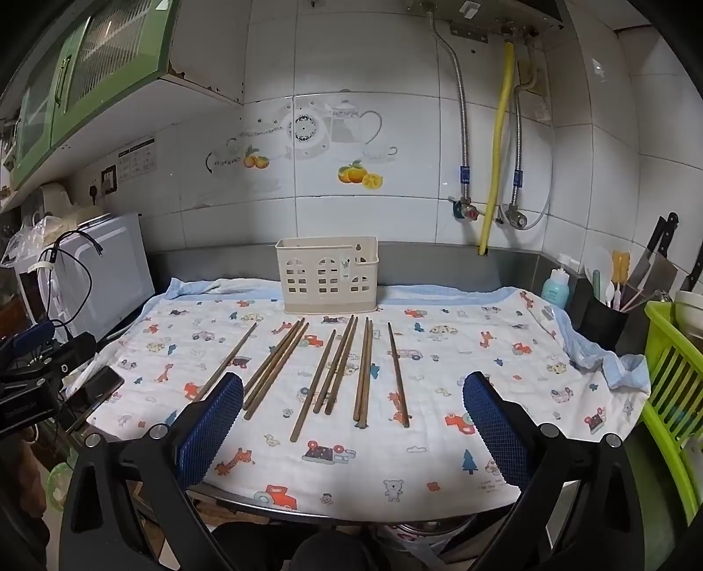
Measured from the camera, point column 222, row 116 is 48.9 centimetres away.
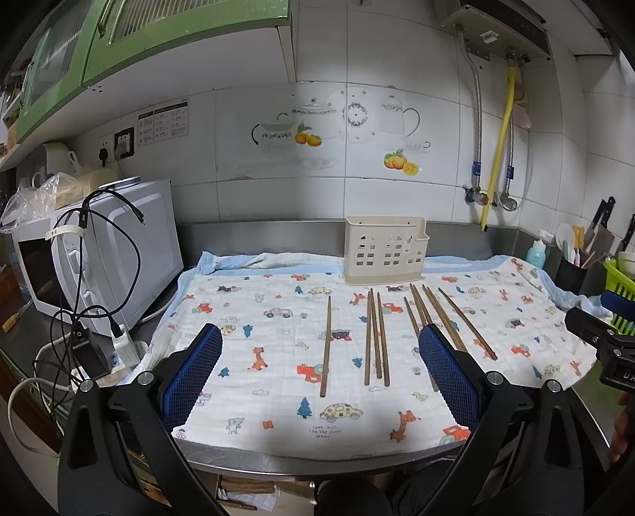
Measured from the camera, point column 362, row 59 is 46.1 centimetres away.
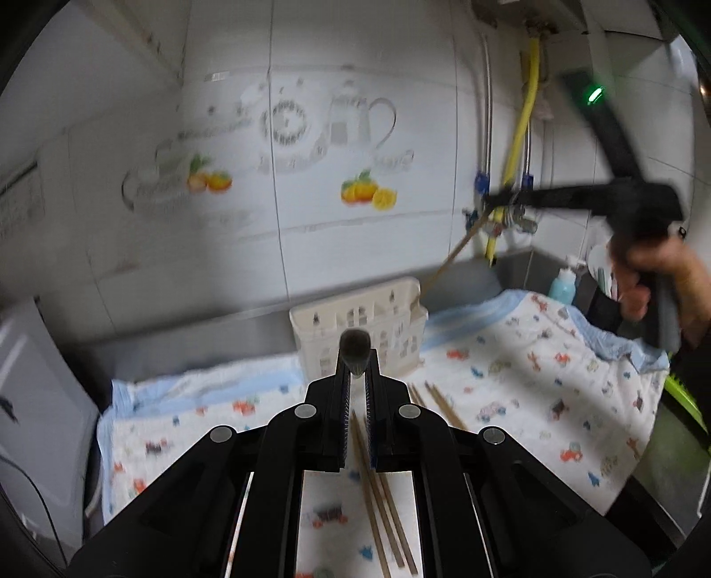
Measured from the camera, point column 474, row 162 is 47.0 centimetres away.
